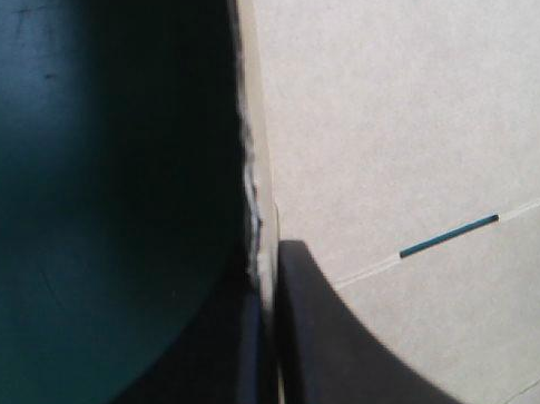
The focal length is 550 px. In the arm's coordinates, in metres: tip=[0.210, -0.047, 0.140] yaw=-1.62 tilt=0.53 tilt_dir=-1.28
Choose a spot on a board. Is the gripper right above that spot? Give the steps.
Board: pixel (414, 99)
Going straight down, the gripper lands at: (183, 214)
Gap right in the image: about 0.104 m
Gap up in the image: about 0.025 m
Image right, in the arm's axes = (cos(yaw), sin(yaw)) = (cos(-1.62), sin(-1.62)) = (-0.049, -0.999)
Image up, in the arm's axes = (-sin(yaw), cos(yaw)) = (0.999, -0.049)
Move = gap right * image right + gap up * image up = 0.104 * (-0.049, -0.999) + 0.025 * (0.999, -0.049) = (0.020, -0.105) m
Goal = tip + move = (0.210, -0.047) + (0.020, -0.105) = (0.230, -0.152) m
Length of the move = sqrt(0.020^2 + (-0.105)^2) = 0.107 m
Lined up (within 0.02 m)? 0.107 >= 0.02, so no
